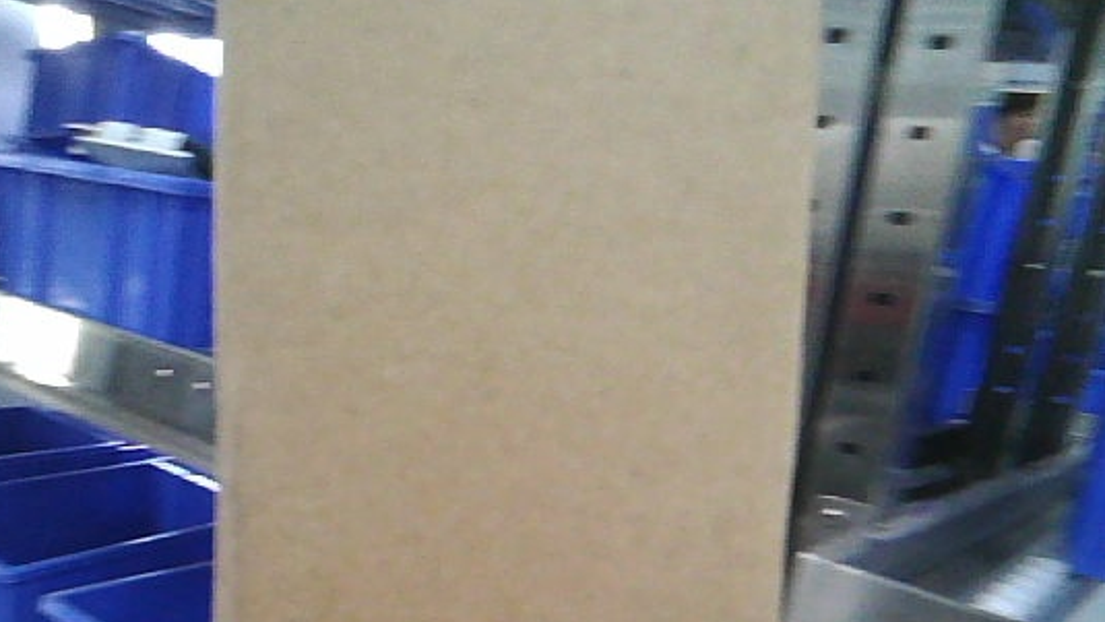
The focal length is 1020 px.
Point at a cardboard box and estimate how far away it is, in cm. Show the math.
Position in the image: (513, 408)
Opposite edges: (222, 485), (790, 494)
Size in the image = sqrt((790 - 222)^2 + (494 - 485)^2) = 568 px
Physical size: about 4.6 cm
Depth = focal length * physical size / size in the image = 1020 * 4.6 / 568 = 8.3 cm
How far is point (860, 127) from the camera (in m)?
0.620
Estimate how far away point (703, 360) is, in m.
0.081
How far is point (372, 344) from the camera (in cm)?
8.1
